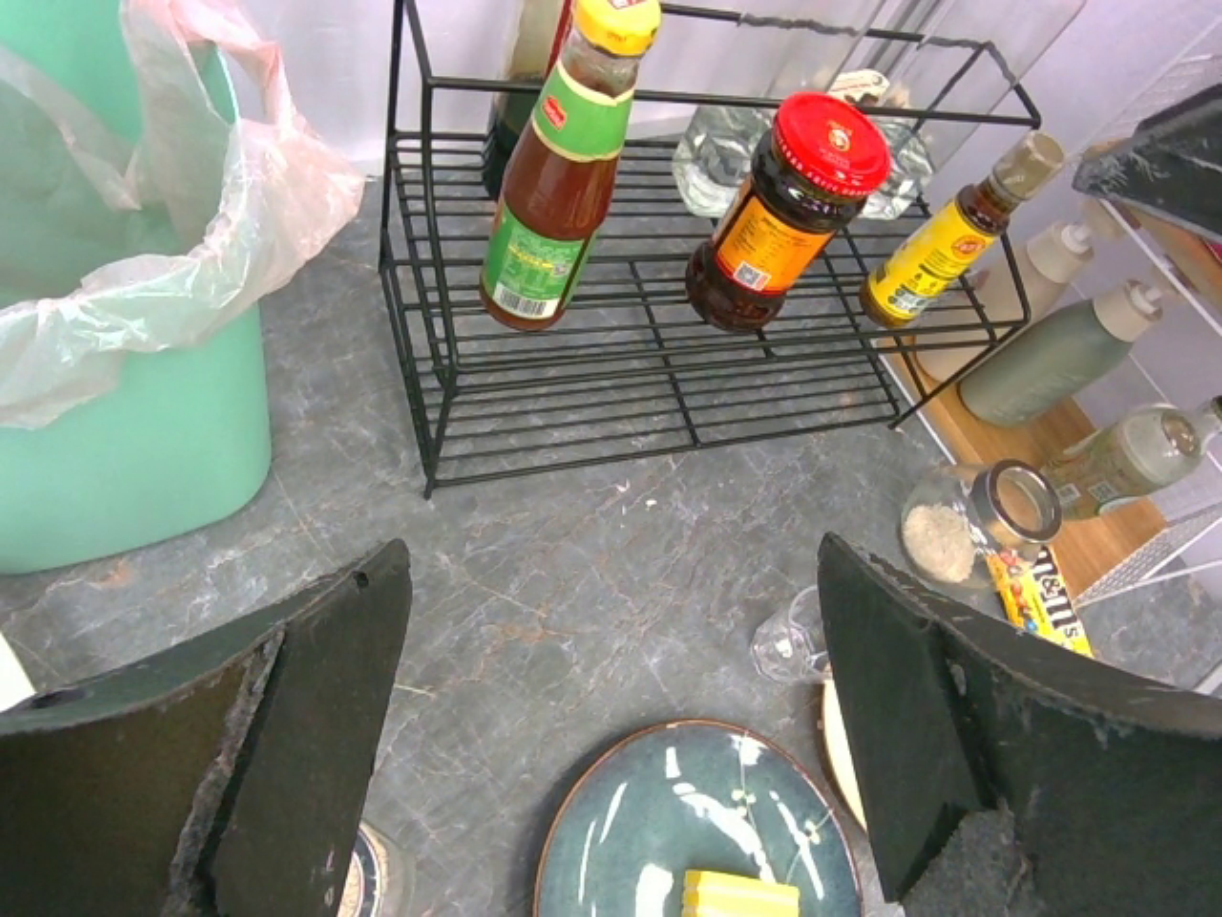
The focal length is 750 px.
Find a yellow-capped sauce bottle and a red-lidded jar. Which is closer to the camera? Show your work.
Yellow-capped sauce bottle: at (940, 253), depth: about 47.0 cm
Red-lidded jar: at (821, 161), depth: about 36.8 cm
Depths: 36.8 < 47.0
Closer: red-lidded jar
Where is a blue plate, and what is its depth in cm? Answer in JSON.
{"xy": [694, 793], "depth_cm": 48.2}
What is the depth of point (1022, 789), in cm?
7.4
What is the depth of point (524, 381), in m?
0.587
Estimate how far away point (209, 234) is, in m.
0.264
